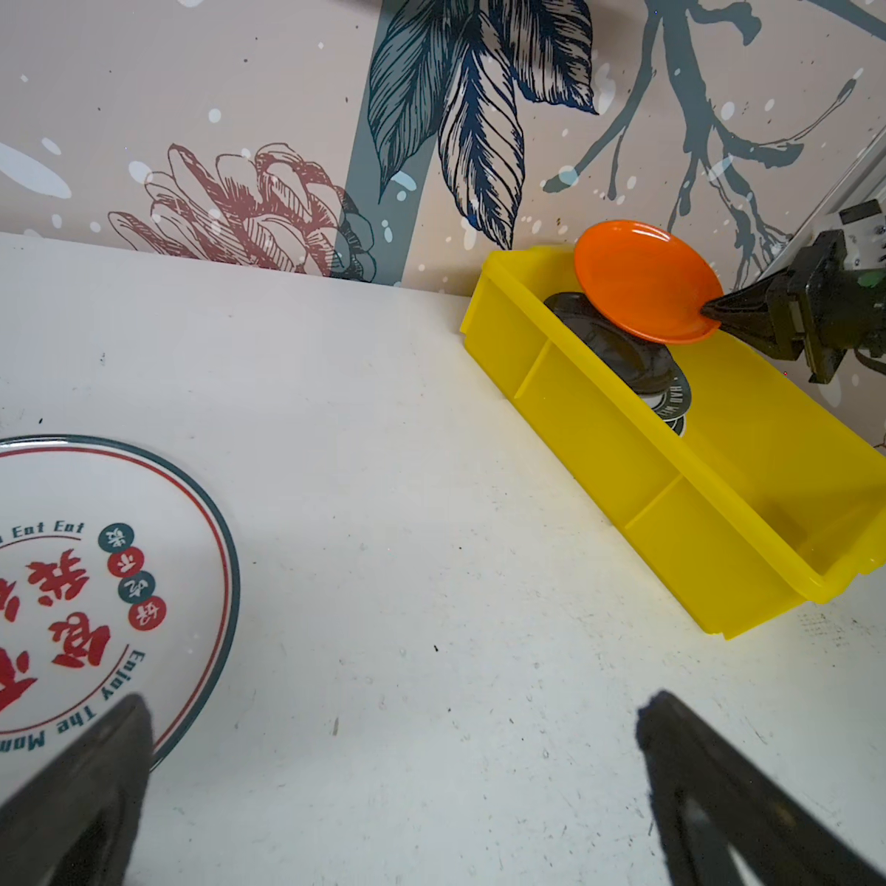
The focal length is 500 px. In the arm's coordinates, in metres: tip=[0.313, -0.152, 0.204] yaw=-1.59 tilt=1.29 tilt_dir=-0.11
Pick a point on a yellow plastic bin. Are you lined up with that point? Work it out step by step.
Yellow plastic bin: pixel (744, 551)
Spot straight below the gripper: (260, 875)
Error right in the picture ≈ 0.292 m
Error up in the picture ≈ 0.161 m
Picture right, in the arm's axes = (cos(yaw), sin(yaw)) = (cos(-1.59), sin(-1.59)) = (-0.019, -1.000)
Picture up, in the arm's axes = (-sin(yaw), cos(yaw)) = (1.000, -0.019)
Move = error right * picture right + error up * picture up = 0.292 * (-0.019, -1.000) + 0.161 * (1.000, -0.019) = (0.155, -0.295) m
Target = tip + move = (0.313, -0.152) + (0.155, -0.295) = (0.468, -0.447) m
Length of the move = sqrt(0.155^2 + (-0.295)^2) = 0.333 m
Lined up (within 0.02 m)? 0.333 >= 0.02, so no
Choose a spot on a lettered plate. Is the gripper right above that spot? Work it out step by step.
Lettered plate: pixel (21, 585)
Spot straight below the gripper: (260, 875)
Error right in the picture ≈ -0.144 m
Error up in the picture ≈ 0.105 m
Picture right, in the arm's axes = (cos(yaw), sin(yaw)) = (cos(-1.59), sin(-1.59)) = (-0.019, -1.000)
Picture up, in the arm's axes = (-sin(yaw), cos(yaw)) = (1.000, -0.019)
Move = error right * picture right + error up * picture up = -0.144 * (-0.019, -1.000) + 0.105 * (1.000, -0.019) = (0.108, 0.142) m
Target = tip + move = (0.313, -0.152) + (0.108, 0.142) = (0.421, -0.010) m
Length of the move = sqrt(0.108^2 + 0.142^2) = 0.178 m
Lined up (within 0.02 m)? 0.178 >= 0.02, so no
